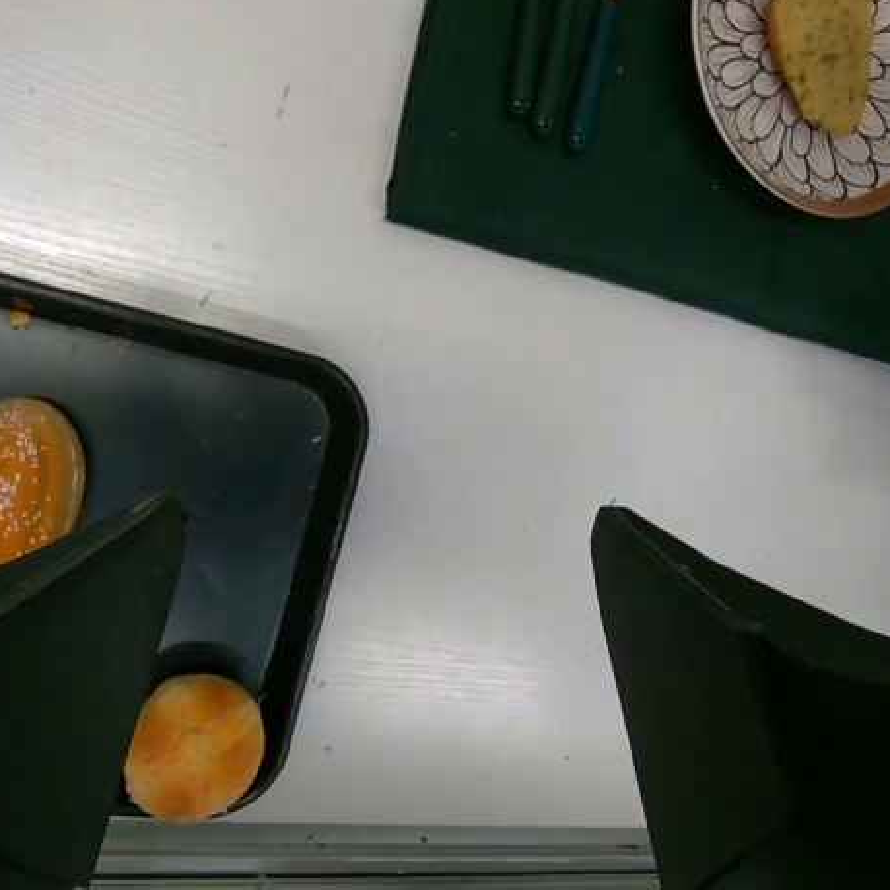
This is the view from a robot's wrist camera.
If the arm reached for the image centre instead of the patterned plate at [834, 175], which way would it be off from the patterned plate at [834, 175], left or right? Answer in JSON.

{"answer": "left"}

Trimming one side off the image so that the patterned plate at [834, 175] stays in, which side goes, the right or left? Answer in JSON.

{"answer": "left"}

